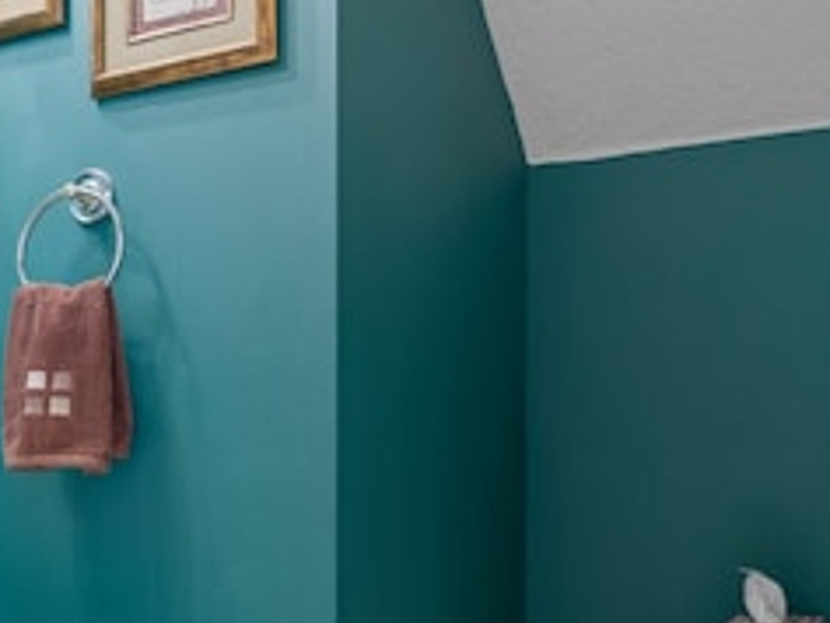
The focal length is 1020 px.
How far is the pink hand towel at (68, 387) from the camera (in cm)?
126.0
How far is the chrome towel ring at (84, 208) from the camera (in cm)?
133.3
